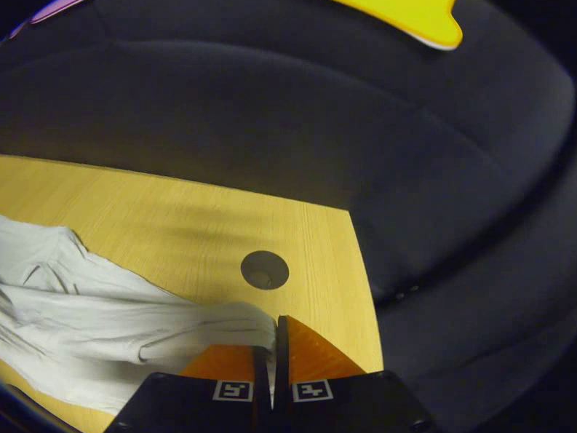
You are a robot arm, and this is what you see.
Operator: Distance of point <381, 273> from the lens?
Robot: ~43.6 cm
Operator: Distance of point <370, 180> from the lens?
Robot: ~30.1 cm
Operator: Distance of point <233, 105> from the lens?
Robot: ~20.9 cm
Operator: Distance of point <142, 247> from the lens?
Robot: ~21.6 cm
Operator: Distance of point <390, 92> from the lens?
Robot: ~18.9 cm
Operator: Distance of point <279, 48> from the lens?
Robot: ~15.4 cm
